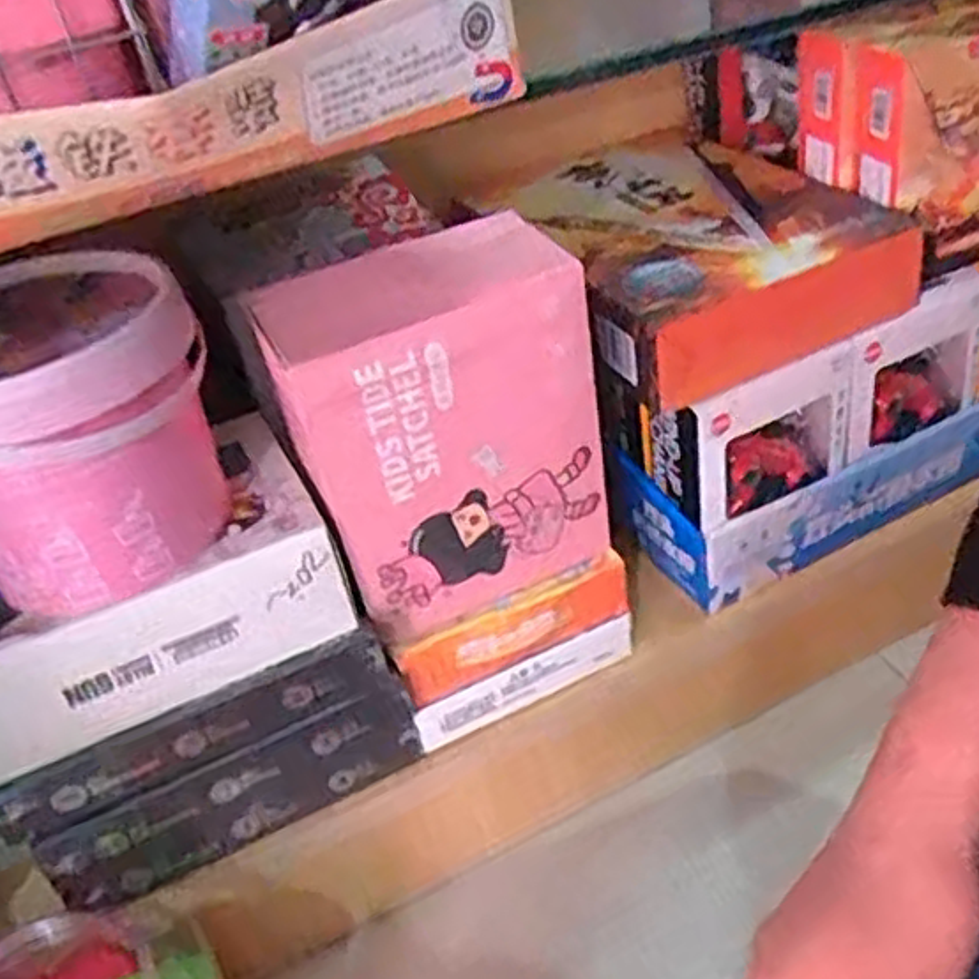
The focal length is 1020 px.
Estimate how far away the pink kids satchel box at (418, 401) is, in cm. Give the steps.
Opposite edges: (381, 247), (526, 591)
True size ≈ 19.0 cm
Size in pixels = sqrt((526 - 381)^2 + (591 - 247)^2) = 373 px
Distance = focal length * true size / size in pixels = 1020 * 19.0 / 373 = 52.0 cm
